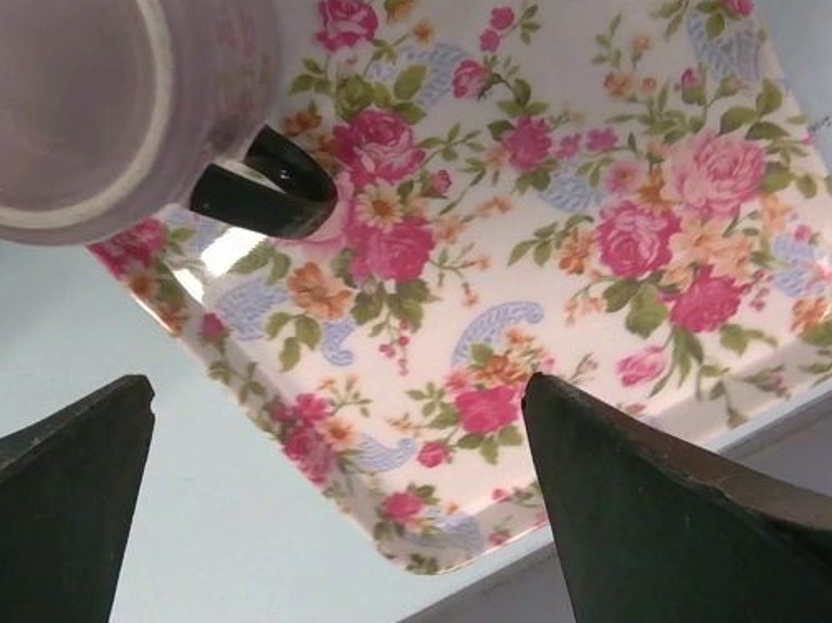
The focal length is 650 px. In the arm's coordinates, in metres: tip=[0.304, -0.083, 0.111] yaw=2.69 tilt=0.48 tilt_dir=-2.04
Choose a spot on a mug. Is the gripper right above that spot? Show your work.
Mug: pixel (63, 75)
Where the gripper would land: (336, 253)
Error right in the picture ~ -0.056 m
Error up in the picture ~ 0.069 m
Picture right, in the arm's axes = (cos(yaw), sin(yaw)) = (cos(2.69), sin(2.69)) = (-0.900, 0.436)
Picture up, in the arm's axes = (-sin(yaw), cos(yaw)) = (-0.436, -0.900)
Move = error right * picture right + error up * picture up = -0.056 * (-0.900, 0.436) + 0.069 * (-0.436, -0.900) = (0.020, -0.087) m
New position = tip + move = (0.304, -0.083) + (0.020, -0.087) = (0.324, -0.170) m
Length of the move = sqrt(0.020**2 + (-0.087)**2) = 0.089 m
Lined up (within 0.02 m)? 0.089 >= 0.02, so no
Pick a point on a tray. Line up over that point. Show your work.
Tray: pixel (545, 103)
Where the gripper would land: (336, 253)
Error right in the picture ~ 0.070 m
Error up in the picture ~ 0.054 m
Picture right, in the arm's axes = (cos(yaw), sin(yaw)) = (cos(2.69), sin(2.69)) = (-0.900, 0.436)
Picture up, in the arm's axes = (-sin(yaw), cos(yaw)) = (-0.436, -0.900)
Move = error right * picture right + error up * picture up = 0.070 * (-0.900, 0.436) + 0.054 * (-0.436, -0.900) = (-0.087, -0.018) m
New position = tip + move = (0.304, -0.083) + (-0.087, -0.018) = (0.217, -0.101) m
Length of the move = sqrt((-0.087)**2 + (-0.018)**2) = 0.089 m
Lined up already (within 0.02 m)? 0.089 >= 0.02, so no
